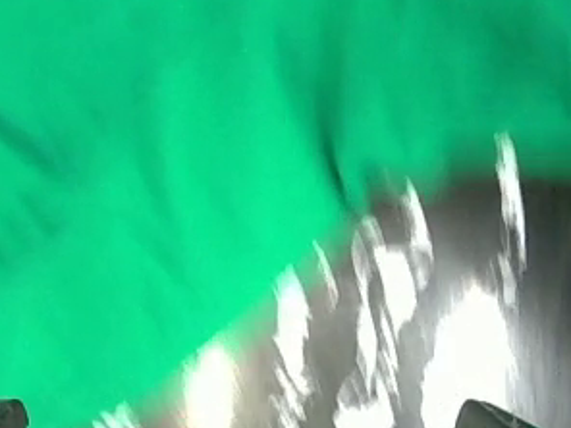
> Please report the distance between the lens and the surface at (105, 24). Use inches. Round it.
14
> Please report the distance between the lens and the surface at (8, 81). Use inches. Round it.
14
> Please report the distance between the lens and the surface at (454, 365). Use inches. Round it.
13
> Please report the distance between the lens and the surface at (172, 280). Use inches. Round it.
14
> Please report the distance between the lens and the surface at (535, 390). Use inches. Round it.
13
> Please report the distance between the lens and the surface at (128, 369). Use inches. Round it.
14
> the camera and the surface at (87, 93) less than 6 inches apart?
no
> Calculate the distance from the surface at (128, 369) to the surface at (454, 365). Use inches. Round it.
6
